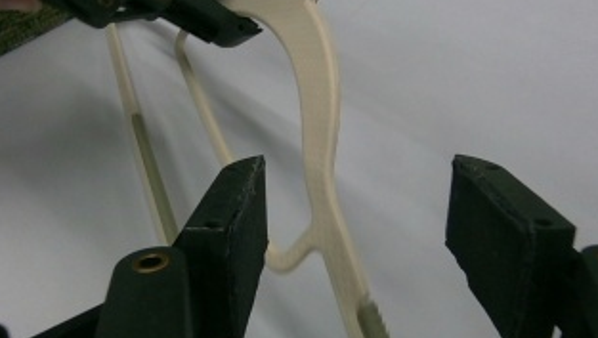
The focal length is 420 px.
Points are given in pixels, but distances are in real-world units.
[INFO] spatial distance the spot at pixel column 436, row 212 to the spot at pixel column 201, row 306: 6 inches
[INFO] deeper object, the spot at pixel column 436, row 212 vs the spot at pixel column 493, row 165: the spot at pixel column 436, row 212
[INFO] the spot at pixel column 245, row 113 range from camera: 10 inches
[INFO] the spot at pixel column 427, row 136 ↔ the spot at pixel column 245, row 113 distance: 4 inches
[INFO] camera depth of the spot at pixel column 427, row 136: 9 inches
